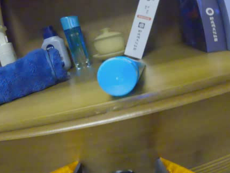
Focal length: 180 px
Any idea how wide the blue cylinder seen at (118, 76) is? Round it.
around 0.03 m
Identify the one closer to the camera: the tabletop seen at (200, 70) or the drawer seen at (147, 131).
the drawer
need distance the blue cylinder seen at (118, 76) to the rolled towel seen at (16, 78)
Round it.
around 0.18 m
